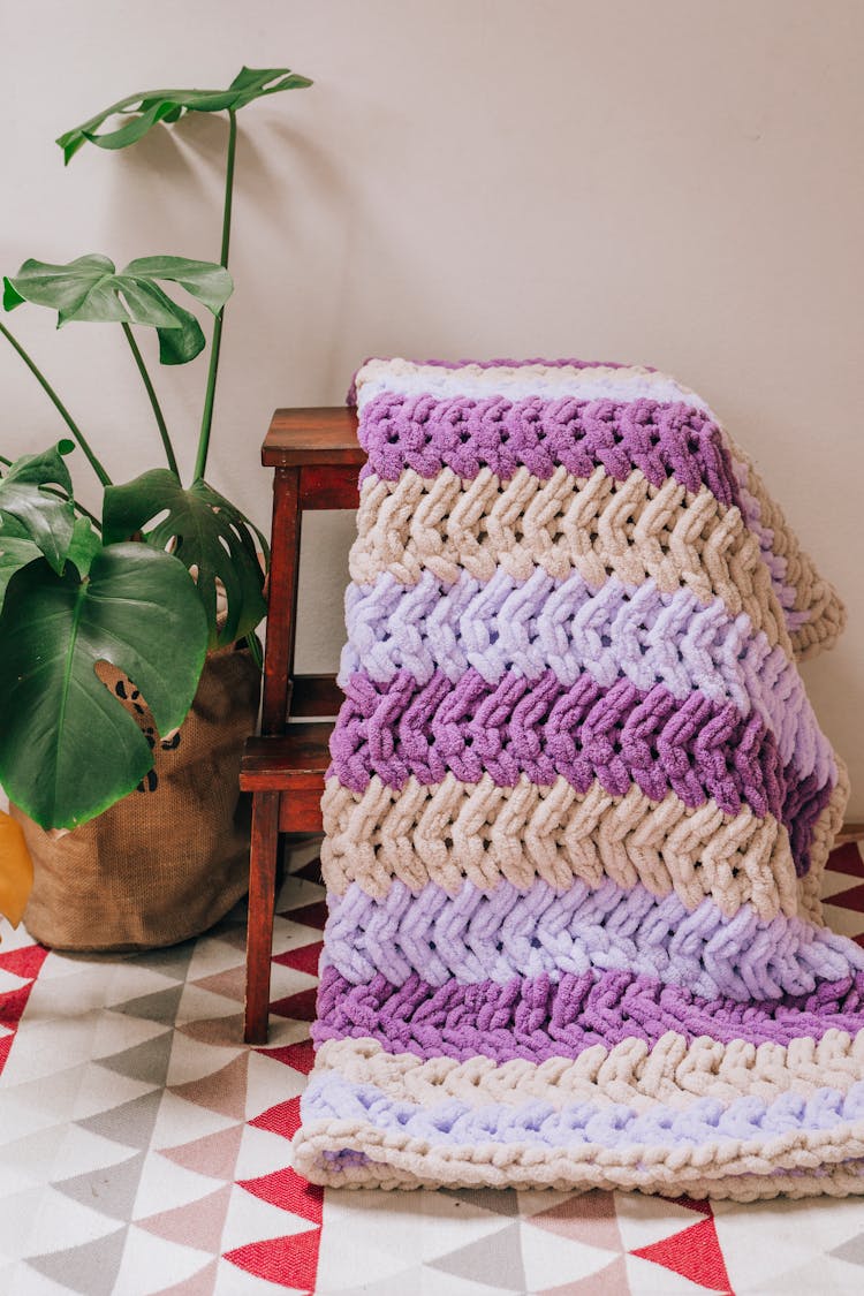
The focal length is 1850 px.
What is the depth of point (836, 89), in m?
1.635
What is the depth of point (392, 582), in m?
1.395
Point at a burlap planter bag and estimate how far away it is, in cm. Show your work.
Position in the image: (156, 830)
Opposite edges: (78, 949), (259, 672)
Apparent span = √((259 - 78)² + (949 - 672)²) = 331 px
Real span ≈ 27.8 cm
Distance = focal length · real span / apparent span = 1850 · 27.8 / 331 = 155.4 cm
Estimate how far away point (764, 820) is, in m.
1.405
